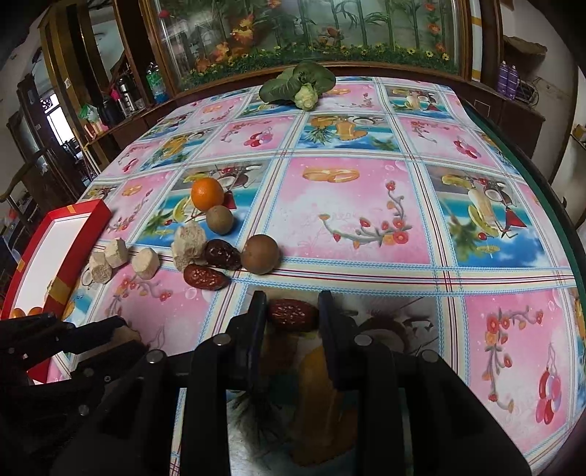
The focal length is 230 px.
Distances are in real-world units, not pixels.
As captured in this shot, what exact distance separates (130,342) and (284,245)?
13.1cm

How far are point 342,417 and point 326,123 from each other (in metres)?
0.33

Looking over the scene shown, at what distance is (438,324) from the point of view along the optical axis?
0.11 m

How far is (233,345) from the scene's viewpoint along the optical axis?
75 mm

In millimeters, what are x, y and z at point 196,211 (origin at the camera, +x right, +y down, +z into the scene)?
(-93, -30, 207)

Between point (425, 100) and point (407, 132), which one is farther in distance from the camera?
point (425, 100)

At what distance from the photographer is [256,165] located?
0.24 meters

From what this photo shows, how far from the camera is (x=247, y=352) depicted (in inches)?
2.87

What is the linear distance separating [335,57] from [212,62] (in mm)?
710

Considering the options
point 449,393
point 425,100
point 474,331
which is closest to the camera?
point 449,393

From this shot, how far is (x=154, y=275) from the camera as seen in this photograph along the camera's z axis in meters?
0.16

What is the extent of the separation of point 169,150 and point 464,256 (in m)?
0.44

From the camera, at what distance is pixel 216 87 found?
1.05 m

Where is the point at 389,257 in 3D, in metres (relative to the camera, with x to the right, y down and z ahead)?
(0.067, 0.010, 0.141)

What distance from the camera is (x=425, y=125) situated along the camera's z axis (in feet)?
0.86

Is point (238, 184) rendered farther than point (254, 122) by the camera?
No

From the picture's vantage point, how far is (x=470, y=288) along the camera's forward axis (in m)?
0.11
